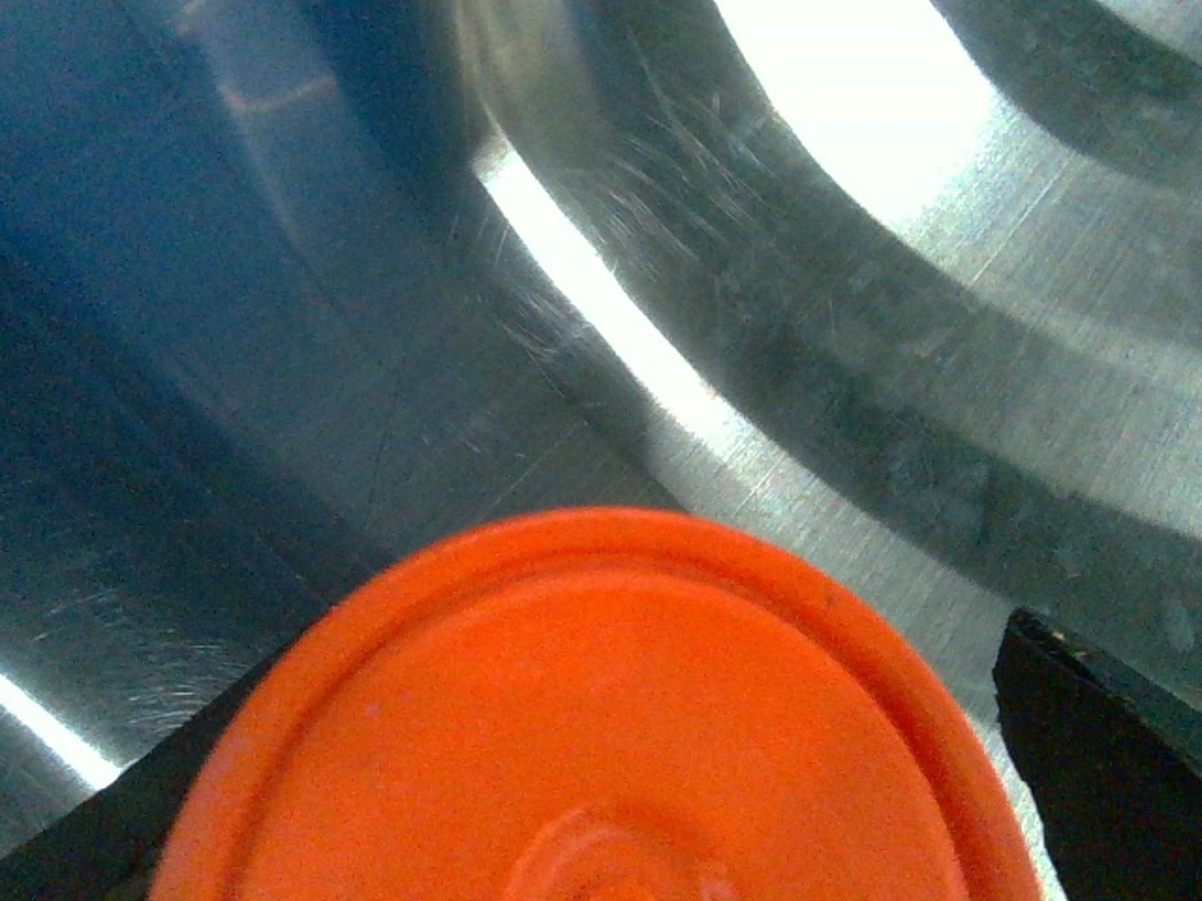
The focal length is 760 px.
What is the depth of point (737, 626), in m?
0.064
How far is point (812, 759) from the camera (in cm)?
6.1
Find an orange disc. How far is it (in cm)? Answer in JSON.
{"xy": [583, 704], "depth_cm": 6.3}
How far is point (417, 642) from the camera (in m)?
0.062
